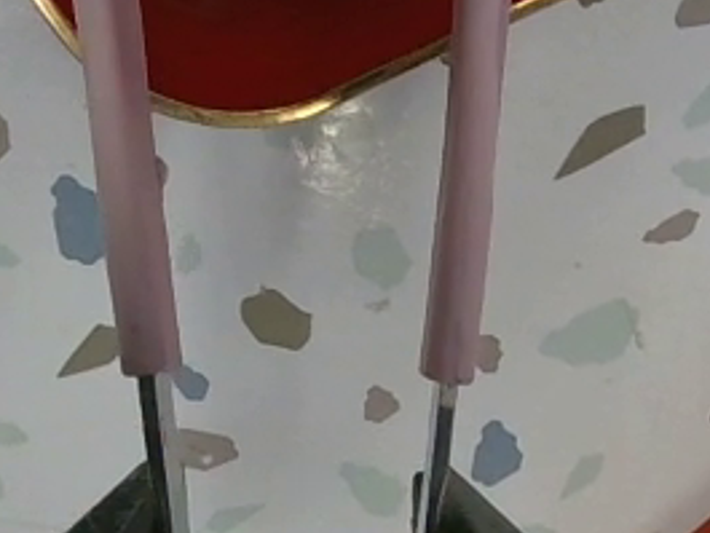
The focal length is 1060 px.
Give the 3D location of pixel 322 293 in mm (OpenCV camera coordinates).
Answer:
(-6, 5, 205)

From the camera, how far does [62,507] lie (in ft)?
0.774

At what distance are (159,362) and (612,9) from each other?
0.328 ft

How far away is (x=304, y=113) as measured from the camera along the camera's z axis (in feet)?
0.528

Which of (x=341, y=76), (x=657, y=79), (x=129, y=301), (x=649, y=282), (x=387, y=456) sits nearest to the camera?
(x=129, y=301)

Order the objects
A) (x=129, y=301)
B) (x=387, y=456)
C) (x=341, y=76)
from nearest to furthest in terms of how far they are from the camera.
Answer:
1. (x=129, y=301)
2. (x=341, y=76)
3. (x=387, y=456)

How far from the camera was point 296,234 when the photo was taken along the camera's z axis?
19.7cm

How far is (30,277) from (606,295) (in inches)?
4.39

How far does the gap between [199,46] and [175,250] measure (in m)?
0.046

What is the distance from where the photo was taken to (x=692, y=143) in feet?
0.624

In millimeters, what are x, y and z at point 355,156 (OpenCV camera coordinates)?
(0, -19, 188)

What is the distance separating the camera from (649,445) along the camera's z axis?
0.762 feet

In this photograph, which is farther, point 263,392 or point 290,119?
point 263,392

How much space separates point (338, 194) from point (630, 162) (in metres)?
0.052

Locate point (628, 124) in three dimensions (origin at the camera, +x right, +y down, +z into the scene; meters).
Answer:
(0.047, -0.024, 0.188)

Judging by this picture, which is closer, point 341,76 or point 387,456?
point 341,76

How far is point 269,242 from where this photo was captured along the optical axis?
198mm

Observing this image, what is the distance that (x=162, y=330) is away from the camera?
11.9 cm

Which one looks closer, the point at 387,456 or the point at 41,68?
the point at 41,68

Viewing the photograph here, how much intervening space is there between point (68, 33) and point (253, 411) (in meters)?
0.097

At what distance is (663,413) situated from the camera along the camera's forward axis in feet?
0.745

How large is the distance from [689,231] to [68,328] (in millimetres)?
121

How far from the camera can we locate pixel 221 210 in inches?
7.61
